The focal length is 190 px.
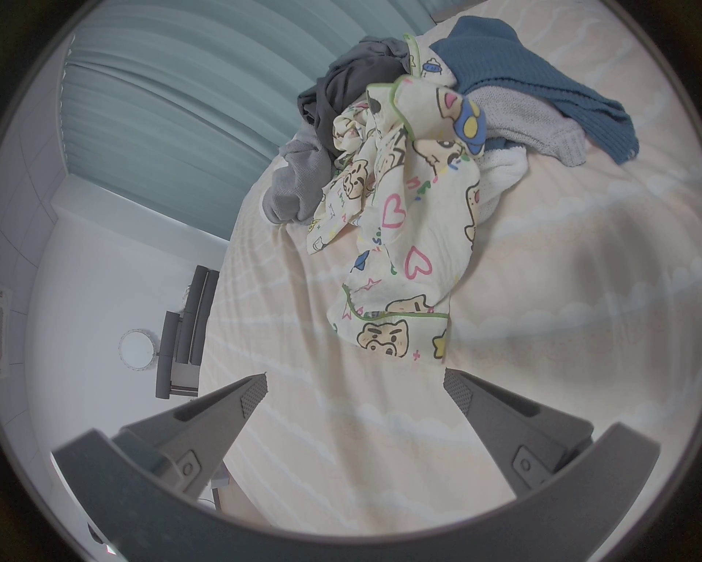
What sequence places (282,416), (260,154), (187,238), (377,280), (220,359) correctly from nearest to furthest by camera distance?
(377,280)
(282,416)
(220,359)
(260,154)
(187,238)

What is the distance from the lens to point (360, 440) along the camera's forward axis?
14.1 centimetres

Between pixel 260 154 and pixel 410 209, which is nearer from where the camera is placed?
pixel 410 209

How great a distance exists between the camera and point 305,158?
25.8cm

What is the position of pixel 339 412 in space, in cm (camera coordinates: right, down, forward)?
(-1.1, 13.1, 16.4)

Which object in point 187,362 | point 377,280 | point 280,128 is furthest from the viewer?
point 187,362

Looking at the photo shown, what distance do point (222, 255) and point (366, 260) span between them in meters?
2.74

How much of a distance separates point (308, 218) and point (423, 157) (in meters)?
0.26

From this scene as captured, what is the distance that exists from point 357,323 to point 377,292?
0.114 ft

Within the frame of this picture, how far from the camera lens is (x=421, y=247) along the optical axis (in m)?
0.12

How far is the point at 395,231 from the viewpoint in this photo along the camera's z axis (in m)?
0.11

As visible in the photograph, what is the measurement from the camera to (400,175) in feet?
0.32

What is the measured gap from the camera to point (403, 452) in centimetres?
11.6

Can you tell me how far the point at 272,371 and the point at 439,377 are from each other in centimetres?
25.6

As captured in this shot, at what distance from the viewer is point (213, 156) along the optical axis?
1.14m

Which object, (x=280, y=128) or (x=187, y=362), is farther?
(x=187, y=362)

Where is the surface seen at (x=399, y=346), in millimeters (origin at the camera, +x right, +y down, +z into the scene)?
(41, 54, 149)

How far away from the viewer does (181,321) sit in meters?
1.73

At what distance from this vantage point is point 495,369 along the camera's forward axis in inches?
3.81

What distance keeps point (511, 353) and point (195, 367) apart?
9.630 feet

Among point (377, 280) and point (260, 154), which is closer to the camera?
point (377, 280)

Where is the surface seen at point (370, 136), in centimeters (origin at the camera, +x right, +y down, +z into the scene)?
(2.5, -17.8, 19.7)

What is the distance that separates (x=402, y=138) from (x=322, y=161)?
20.5 cm
